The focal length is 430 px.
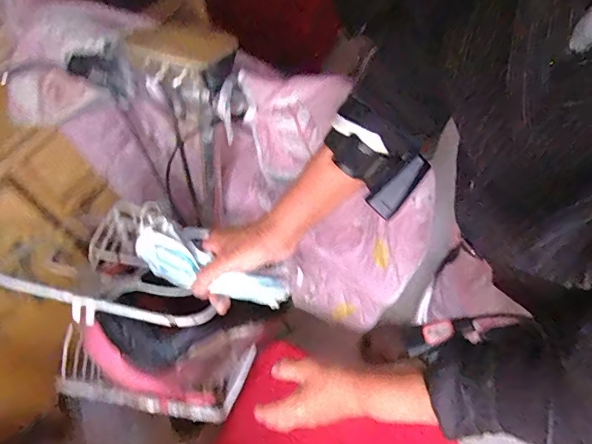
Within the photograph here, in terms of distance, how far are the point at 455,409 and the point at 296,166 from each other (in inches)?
12.17

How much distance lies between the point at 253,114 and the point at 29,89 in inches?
13.35

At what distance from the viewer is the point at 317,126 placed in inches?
19.58

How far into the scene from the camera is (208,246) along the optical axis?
1.565ft

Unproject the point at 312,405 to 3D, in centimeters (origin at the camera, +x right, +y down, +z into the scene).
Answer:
(1.8, 19.8, 46.4)

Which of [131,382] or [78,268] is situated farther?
[78,268]

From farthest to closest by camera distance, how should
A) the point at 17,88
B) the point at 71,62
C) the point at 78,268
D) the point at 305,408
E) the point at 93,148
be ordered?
the point at 78,268
the point at 93,148
the point at 17,88
the point at 71,62
the point at 305,408

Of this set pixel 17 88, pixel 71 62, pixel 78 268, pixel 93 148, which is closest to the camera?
pixel 71 62

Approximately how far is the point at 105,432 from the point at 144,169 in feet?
2.26

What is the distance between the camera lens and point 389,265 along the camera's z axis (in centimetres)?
88.1

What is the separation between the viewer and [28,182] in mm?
753

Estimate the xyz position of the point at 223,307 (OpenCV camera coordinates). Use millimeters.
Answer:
(-83, 97, 494)

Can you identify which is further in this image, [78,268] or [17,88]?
[78,268]

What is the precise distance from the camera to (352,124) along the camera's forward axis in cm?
41.5

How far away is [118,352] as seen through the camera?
592 mm

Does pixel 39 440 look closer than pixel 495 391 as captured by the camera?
No

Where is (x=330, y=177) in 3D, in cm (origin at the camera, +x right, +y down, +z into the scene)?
(3.4, -4.5, 43.4)

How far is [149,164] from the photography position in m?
0.84

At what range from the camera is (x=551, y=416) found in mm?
318

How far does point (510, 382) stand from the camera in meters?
0.35

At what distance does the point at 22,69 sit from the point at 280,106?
0.37m

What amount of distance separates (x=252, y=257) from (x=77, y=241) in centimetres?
60.3

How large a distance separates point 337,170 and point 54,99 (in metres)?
0.43
